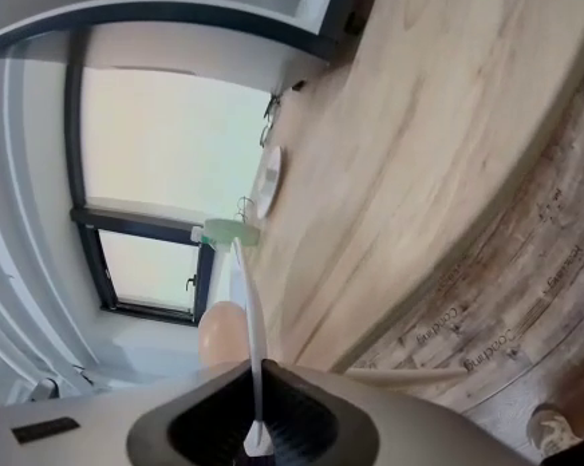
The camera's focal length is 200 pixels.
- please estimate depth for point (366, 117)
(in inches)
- 6.3 inches
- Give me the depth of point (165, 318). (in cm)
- 137.1 centimeters
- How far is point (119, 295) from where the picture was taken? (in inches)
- 48.7 inches
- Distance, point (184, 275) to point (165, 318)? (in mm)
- 487 millimeters
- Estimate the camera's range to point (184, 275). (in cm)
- 129.1 centimeters
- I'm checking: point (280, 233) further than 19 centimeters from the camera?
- yes
